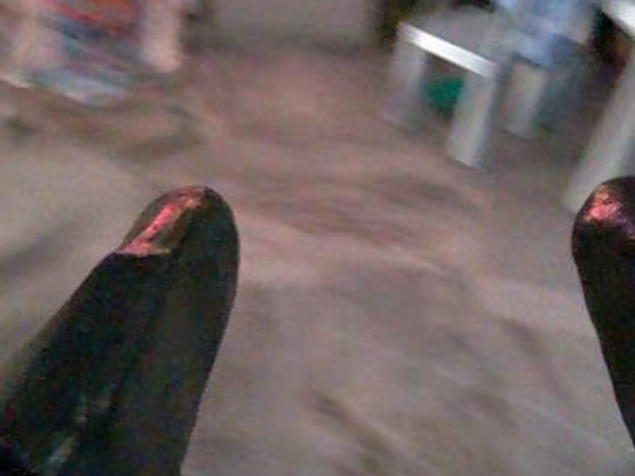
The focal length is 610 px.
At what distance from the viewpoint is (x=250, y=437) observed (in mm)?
933

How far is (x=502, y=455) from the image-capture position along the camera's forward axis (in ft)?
3.00

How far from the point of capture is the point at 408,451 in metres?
0.92

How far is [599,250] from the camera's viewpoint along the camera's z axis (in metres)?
0.09

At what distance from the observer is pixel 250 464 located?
35.59 inches

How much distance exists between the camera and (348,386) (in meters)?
1.00

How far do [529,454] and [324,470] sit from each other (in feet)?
1.01

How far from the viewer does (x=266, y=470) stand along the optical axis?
0.90 meters

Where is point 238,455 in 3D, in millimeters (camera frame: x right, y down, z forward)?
(-113, 312, 913)

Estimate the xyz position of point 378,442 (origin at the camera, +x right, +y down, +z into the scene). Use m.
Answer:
(0.092, 0.303, 0.928)

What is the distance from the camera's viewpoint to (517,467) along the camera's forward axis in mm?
901

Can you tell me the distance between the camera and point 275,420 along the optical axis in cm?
95.3

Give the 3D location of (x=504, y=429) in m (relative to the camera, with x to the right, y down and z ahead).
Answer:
(0.288, 0.295, 0.944)
